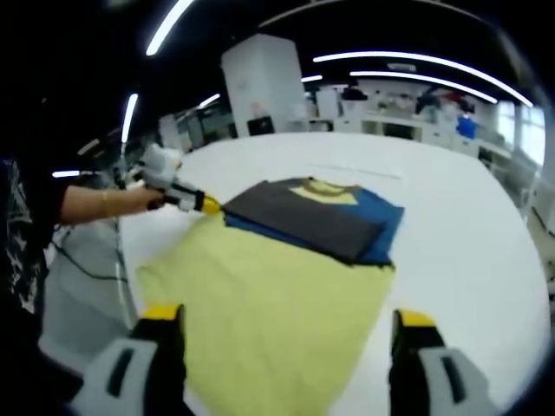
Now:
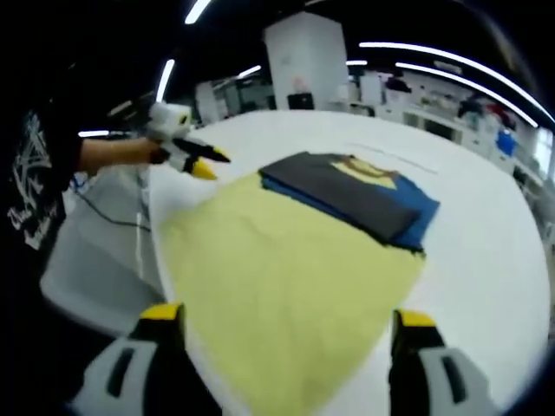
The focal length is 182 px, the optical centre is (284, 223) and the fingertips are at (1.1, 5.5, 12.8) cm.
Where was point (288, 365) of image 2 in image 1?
[273, 395]
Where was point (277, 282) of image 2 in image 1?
[249, 320]
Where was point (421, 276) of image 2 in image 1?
[391, 290]
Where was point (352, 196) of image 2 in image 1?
[313, 221]
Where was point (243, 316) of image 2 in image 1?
[224, 356]
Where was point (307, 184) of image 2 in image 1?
[268, 216]
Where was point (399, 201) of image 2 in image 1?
[362, 216]
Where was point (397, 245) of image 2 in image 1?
[363, 263]
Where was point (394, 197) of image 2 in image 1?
[356, 213]
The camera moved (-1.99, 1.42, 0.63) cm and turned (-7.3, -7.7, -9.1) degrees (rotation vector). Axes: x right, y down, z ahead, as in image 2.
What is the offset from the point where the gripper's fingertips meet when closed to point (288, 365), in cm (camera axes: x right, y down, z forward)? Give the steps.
In image 1: (273, 395)
Lens distortion: too large to triangulate
Depth by eye: about 11.9 cm
Right of the camera: about 0.3 cm
Down from the camera: about 11.9 cm
From the fingertips = (right, down, depth) - fingertips = (0.3, 11.9, 11.9) - (1.1, 5.5, 12.8) = (-0.8, 6.4, -0.9) cm
If I closed now, would that point be between the fingertips? no
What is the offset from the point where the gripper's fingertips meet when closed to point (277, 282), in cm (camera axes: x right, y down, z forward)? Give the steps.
In image 1: (249, 320)
Lens distortion: too large to triangulate
Depth by eye: about 18.5 cm
Right of the camera: about -0.8 cm
Down from the camera: about 6.2 cm
From the fingertips = (right, down, depth) - fingertips = (-0.8, 6.2, 18.5) - (1.1, 5.5, 12.8) = (-1.9, 0.7, 5.7) cm
If I closed now, would that point be between the fingertips? no
